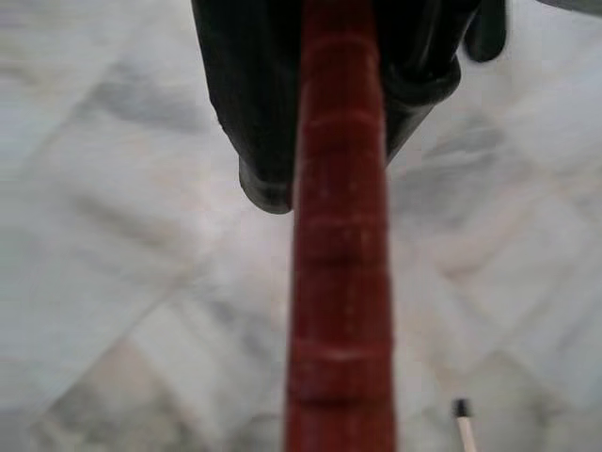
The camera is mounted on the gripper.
Question: Depth order question: does the surface at (409, 247) come after the surface at (417, 437) going away from the camera?
Answer: No.

Question: How far into the scene is the surface at (406, 217), counting from the camera?
Answer: Approximately 0.642 meters.

Question: Using depth, how far is the surface at (225, 251) from the surface at (461, 405)?
Answer: Approximately 0.581 meters.

